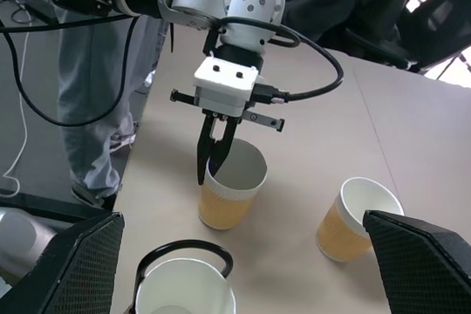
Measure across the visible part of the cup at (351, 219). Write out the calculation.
Real span: about 10.3 cm
Endpoints: (320, 249), (385, 188)
Apparent span = sqrt((385 - 320)^2 + (249 - 188)^2) = 89 px
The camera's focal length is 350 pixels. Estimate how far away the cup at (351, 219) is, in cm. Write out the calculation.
Depth = focal length * real span / apparent span = 350 * 10.3 / 89 = 40.5 cm
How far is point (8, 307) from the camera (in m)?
0.060
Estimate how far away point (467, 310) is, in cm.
6.3
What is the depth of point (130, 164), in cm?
43.3
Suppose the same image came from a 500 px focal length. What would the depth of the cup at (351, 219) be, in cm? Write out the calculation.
Depth = focal length * real span / apparent span = 500 * 10.3 / 89 = 57.9 cm
